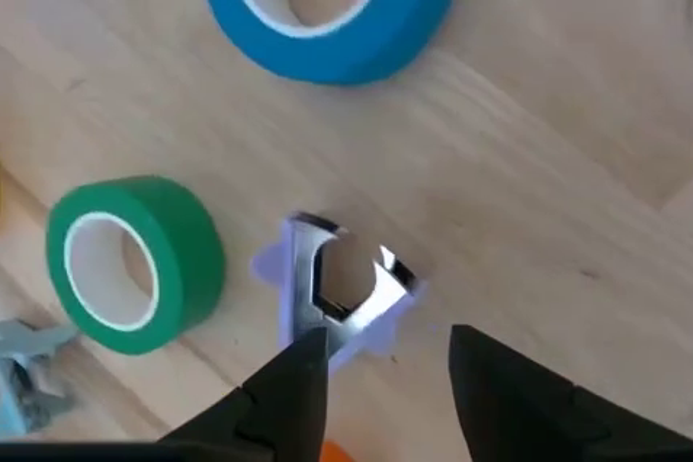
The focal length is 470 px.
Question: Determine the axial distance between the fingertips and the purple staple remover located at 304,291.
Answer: 4 cm

